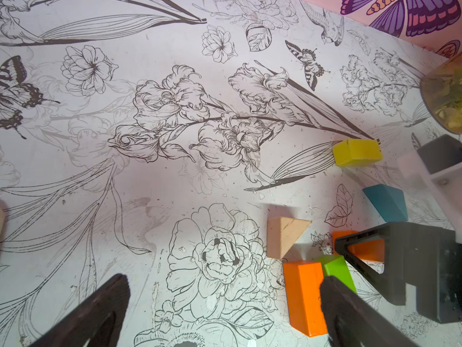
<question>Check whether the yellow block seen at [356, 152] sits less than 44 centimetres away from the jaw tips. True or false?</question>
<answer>true</answer>
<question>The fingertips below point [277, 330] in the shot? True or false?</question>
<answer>false</answer>
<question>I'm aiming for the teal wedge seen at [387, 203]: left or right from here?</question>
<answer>right</answer>
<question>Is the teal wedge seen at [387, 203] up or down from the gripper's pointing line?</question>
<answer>down</answer>
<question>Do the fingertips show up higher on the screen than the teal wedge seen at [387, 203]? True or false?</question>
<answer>false</answer>
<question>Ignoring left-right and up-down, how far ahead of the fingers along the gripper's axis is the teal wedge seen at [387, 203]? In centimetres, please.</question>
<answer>17.5 centimetres</answer>
